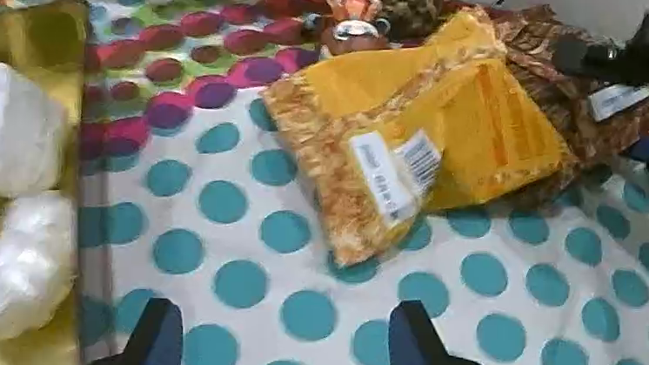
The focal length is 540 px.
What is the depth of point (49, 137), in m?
0.239
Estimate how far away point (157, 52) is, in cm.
33.7
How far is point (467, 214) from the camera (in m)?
0.261
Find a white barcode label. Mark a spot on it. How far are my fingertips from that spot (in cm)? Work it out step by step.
Where the fingertips would meet: pixel (282, 306), depth ≈ 13.1 cm
White barcode label: pixel (371, 153), depth ≈ 24.2 cm
Ahead = object depth − fingertip depth = 24.2 − 13.1 = 11.1 cm
Right of the fingertips ≈ 4.1 cm
Down from the fingertips ≈ -4.1 cm
Straight-line distance = √(ahead² + right² + down²) = √(11.1² + 4.1² + (-4.1)²) = 12.5 cm
